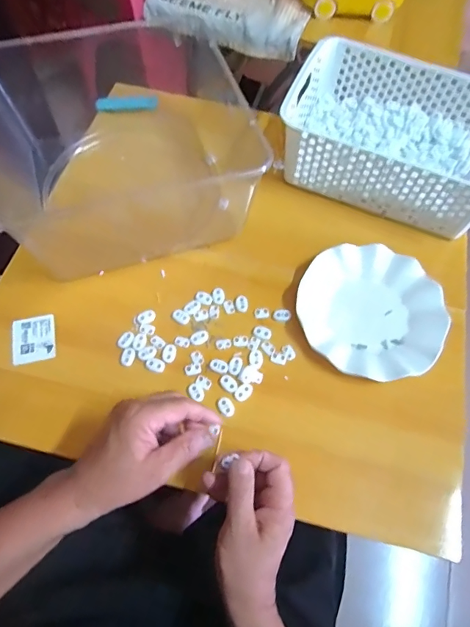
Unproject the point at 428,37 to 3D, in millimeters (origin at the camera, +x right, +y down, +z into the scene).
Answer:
(375, -533, 826)

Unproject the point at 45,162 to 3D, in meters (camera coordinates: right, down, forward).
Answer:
(-0.283, -0.225, 0.642)

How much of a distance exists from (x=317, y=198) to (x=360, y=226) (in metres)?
0.080

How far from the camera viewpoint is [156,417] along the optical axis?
0.363m

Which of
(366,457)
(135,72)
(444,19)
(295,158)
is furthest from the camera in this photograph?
(135,72)

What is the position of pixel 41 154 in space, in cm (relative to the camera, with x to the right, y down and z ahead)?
(-28.6, -23.5, 63.7)

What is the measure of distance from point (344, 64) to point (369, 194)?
0.215 meters

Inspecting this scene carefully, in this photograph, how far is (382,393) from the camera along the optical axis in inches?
19.11

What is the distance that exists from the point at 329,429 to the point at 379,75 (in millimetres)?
520

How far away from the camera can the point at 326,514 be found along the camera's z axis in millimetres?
470

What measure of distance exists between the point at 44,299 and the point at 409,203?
0.497 m

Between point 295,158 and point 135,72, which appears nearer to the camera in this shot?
point 295,158

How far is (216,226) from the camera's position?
1.960 feet

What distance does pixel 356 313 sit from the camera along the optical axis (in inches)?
21.30

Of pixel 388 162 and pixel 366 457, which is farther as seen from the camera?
pixel 388 162

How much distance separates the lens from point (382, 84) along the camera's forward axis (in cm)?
63.9

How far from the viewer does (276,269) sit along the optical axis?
0.583 meters

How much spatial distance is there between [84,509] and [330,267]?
0.392m

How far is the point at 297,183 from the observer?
629mm

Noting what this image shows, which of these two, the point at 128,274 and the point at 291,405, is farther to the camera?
the point at 128,274

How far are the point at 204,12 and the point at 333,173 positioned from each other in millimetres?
501

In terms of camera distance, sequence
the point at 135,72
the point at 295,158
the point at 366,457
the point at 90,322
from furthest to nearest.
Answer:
1. the point at 135,72
2. the point at 295,158
3. the point at 90,322
4. the point at 366,457

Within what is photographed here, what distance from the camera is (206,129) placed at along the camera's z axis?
0.674 m
